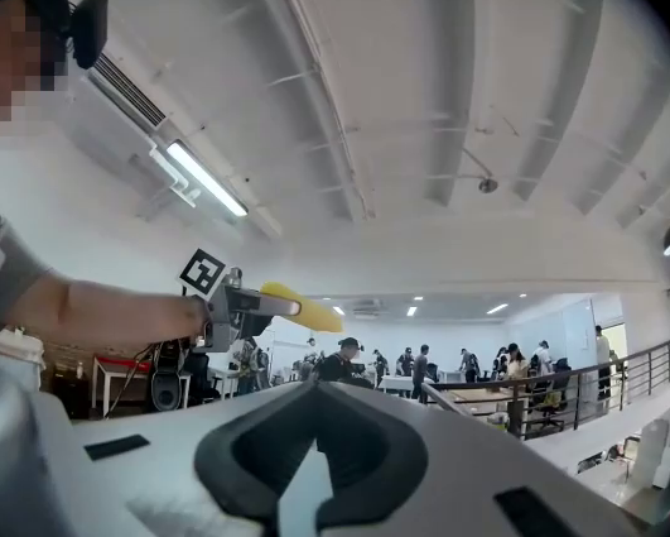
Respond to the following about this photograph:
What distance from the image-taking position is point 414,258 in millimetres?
2567

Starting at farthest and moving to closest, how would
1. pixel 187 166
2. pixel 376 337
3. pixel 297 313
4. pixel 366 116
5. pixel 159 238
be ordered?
pixel 376 337 > pixel 159 238 > pixel 366 116 > pixel 187 166 > pixel 297 313

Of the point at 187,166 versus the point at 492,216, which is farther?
the point at 492,216

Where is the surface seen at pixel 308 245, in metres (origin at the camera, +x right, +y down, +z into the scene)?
(-0.432, -0.376, 3.105)

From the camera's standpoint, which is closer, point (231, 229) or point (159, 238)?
point (159, 238)

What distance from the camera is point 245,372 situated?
111.03 inches

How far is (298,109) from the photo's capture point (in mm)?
1619

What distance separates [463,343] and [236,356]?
22.443 ft

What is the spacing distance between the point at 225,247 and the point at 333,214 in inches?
93.09

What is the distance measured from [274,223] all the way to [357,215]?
1.37m

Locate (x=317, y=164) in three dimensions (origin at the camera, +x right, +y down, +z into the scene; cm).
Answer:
(-20.3, -128.0, 221.6)

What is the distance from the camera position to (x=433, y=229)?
2667 millimetres

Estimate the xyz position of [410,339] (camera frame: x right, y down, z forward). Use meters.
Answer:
(2.429, 2.201, 5.612)

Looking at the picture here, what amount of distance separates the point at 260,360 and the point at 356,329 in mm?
3583

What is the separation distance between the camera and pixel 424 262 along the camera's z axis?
2512mm

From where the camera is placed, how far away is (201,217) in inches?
108.18

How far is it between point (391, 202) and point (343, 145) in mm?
1289

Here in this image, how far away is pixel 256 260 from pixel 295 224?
0.97 meters

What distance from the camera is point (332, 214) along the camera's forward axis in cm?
304.3

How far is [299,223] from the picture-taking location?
3213 millimetres

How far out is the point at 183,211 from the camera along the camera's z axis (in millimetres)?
2550

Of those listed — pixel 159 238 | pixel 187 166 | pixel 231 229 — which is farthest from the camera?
pixel 231 229

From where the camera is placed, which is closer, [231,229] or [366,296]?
[366,296]
